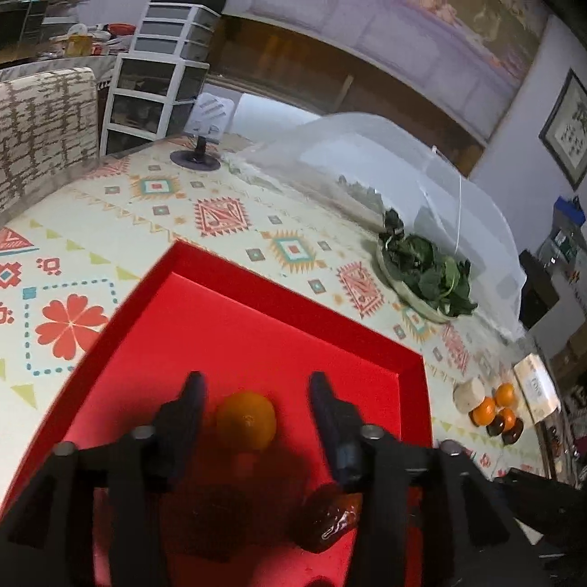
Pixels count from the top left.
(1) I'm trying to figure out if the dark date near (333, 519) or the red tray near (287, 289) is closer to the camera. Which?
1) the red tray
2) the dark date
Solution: 2
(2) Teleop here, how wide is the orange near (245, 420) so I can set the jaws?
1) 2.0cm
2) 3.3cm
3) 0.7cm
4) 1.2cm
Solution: 2
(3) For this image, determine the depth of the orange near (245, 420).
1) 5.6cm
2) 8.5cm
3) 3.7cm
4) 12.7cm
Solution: 4
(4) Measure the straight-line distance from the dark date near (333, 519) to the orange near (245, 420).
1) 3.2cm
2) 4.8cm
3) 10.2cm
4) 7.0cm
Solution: 4
